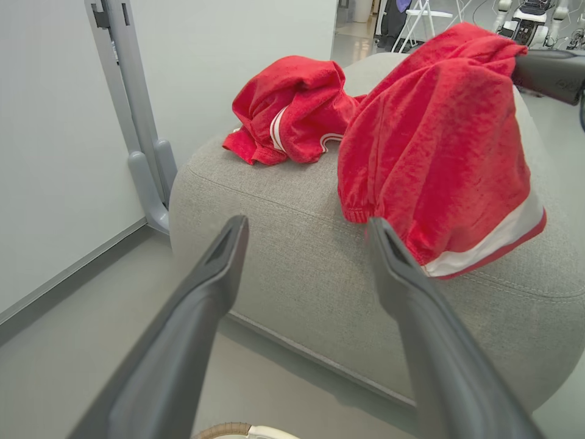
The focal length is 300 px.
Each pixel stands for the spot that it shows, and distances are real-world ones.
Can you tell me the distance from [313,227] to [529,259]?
224mm

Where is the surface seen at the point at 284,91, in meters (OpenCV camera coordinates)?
(-0.010, -0.154, 0.368)

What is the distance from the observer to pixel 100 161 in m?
0.578

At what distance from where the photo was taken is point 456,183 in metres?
0.218

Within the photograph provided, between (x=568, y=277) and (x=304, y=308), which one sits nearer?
(x=568, y=277)

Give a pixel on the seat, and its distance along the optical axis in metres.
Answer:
(304,261), 0.351 metres

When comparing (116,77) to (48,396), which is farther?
(116,77)

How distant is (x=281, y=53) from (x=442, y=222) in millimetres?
912

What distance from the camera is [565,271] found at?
281 mm

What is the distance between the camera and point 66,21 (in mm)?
450

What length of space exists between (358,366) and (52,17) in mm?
661

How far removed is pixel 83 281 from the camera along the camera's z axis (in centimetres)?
60.2

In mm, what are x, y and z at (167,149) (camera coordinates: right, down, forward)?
(-280, -157, 682)

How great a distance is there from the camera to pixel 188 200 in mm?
410

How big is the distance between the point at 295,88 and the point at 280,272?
0.226 metres

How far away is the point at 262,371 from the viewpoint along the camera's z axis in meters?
0.483

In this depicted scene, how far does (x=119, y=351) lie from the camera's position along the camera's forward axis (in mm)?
490

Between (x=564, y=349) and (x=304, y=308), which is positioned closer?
(x=564, y=349)
